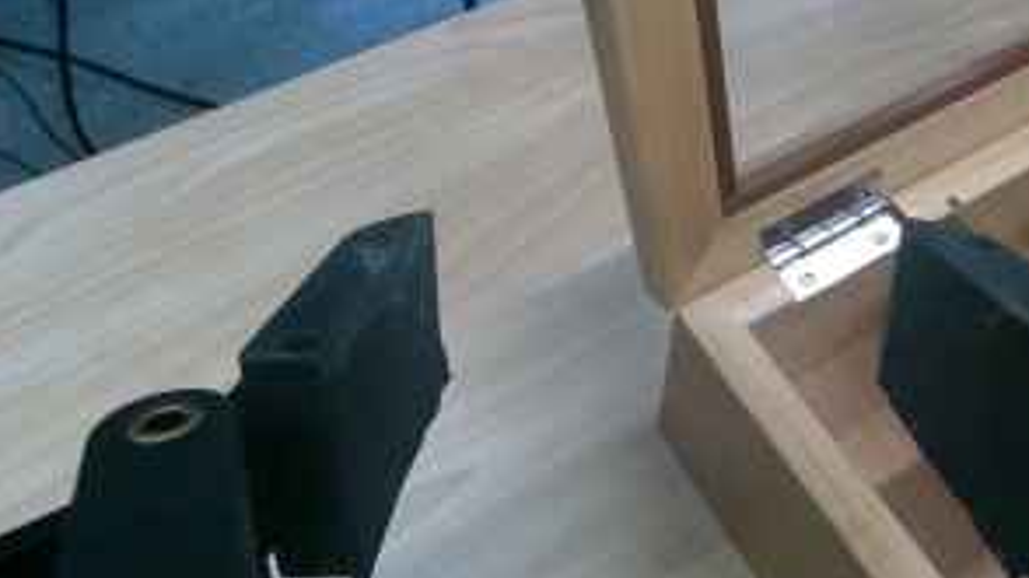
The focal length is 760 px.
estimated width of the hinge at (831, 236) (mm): 18
